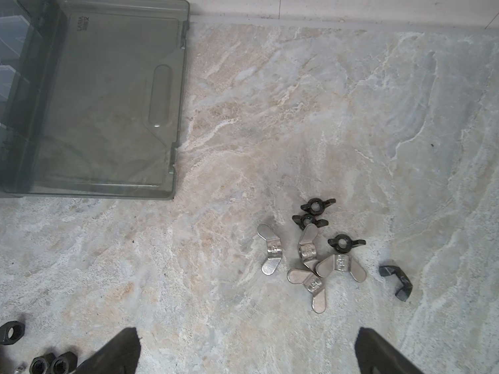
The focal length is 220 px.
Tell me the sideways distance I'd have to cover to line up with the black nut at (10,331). left: 10.4 inches
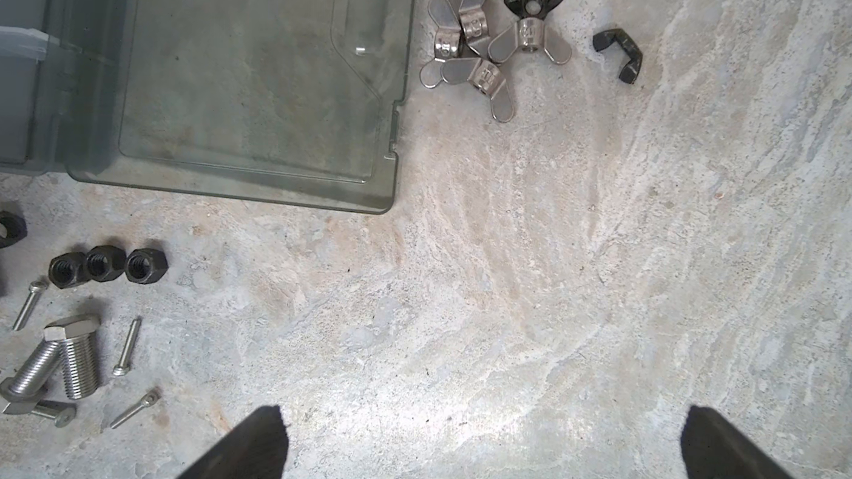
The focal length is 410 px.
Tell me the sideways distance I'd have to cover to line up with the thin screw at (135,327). left: 9.3 inches
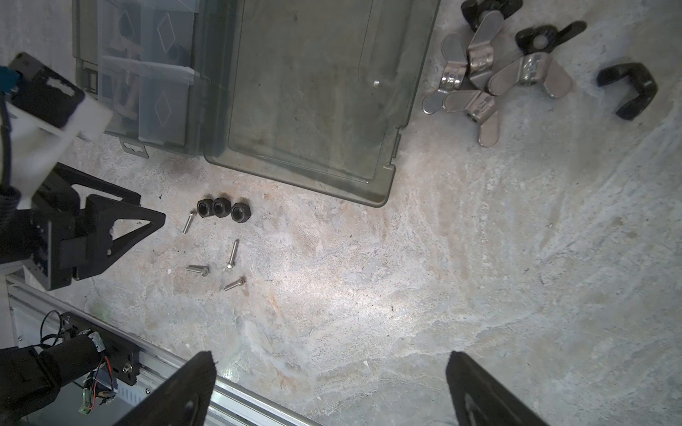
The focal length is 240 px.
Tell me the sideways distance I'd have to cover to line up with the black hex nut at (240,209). left: 4.2 inches
